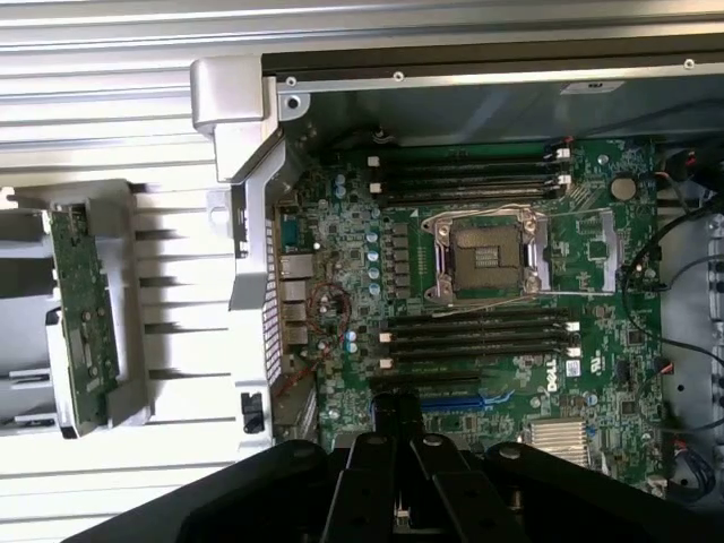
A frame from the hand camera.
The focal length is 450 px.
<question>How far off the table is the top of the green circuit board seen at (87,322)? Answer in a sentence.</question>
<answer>Measured up from the table, the highest point of the green circuit board seen at (87,322) is at 3.0 in.</answer>
